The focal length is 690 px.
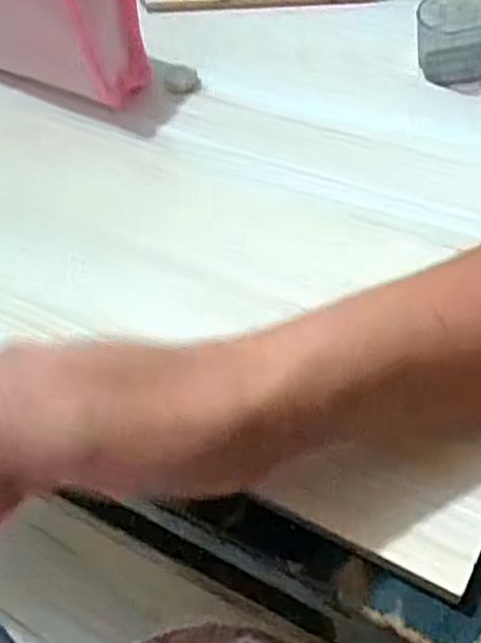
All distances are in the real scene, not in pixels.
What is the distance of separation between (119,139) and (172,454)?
0.830 feet

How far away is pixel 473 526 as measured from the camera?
0.744 feet

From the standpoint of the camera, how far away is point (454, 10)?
37.8 centimetres

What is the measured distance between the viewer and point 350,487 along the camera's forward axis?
0.24 m

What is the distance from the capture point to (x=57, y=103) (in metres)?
0.42

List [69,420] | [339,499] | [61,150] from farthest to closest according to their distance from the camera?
[61,150] > [339,499] > [69,420]

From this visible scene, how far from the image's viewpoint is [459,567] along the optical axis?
219 millimetres

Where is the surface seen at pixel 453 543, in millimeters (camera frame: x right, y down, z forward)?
(73, 75, 224)

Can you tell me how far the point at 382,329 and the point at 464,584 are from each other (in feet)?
0.29

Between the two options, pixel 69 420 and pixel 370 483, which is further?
pixel 370 483

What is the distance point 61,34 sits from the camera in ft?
1.25

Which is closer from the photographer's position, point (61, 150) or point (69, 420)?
point (69, 420)

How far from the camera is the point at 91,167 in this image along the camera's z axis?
0.38m

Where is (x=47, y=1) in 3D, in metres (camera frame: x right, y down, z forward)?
(-0.096, -0.162, 0.369)

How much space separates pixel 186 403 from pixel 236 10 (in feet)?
1.18

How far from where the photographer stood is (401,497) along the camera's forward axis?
0.24 metres

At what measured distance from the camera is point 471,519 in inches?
9.00

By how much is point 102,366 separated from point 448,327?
0.344 feet

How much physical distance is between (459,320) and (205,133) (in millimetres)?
218

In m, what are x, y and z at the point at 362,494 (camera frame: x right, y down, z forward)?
(0.044, 0.062, 0.240)

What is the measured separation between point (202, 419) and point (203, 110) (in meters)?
0.26

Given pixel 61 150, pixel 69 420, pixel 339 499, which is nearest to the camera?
pixel 69 420
